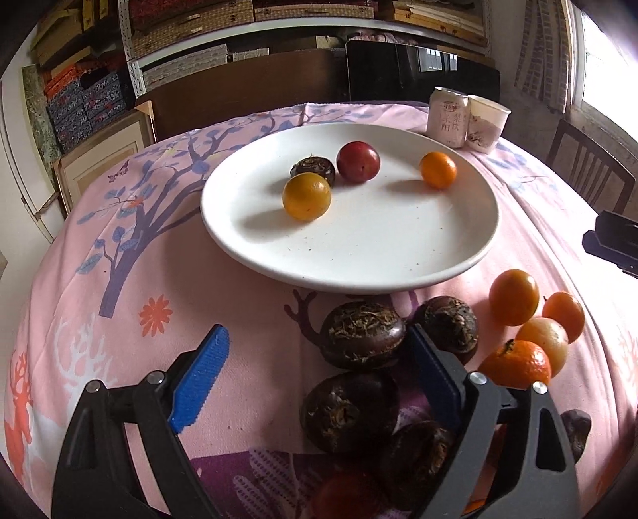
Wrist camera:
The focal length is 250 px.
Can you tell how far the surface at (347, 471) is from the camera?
roughly 0.085 m
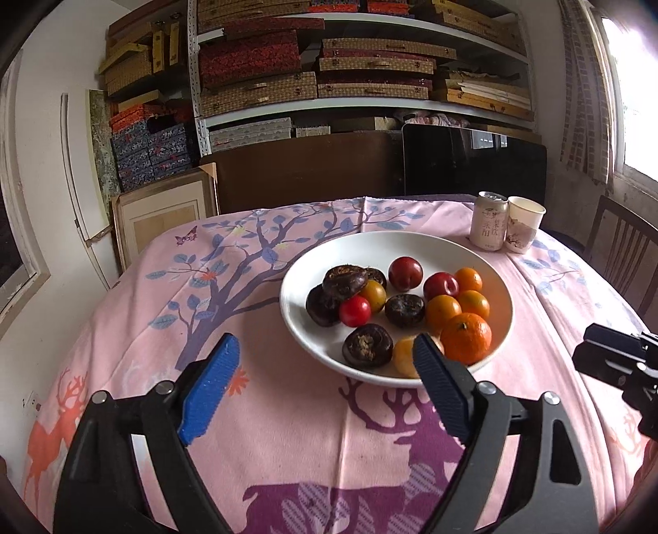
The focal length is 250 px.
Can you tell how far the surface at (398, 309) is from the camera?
roughly 0.230 m
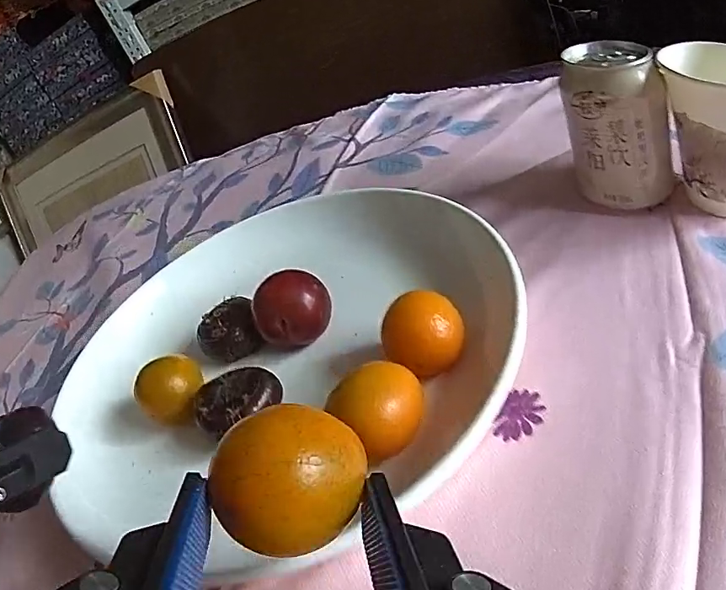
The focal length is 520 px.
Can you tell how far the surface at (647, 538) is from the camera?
roughly 0.144 m
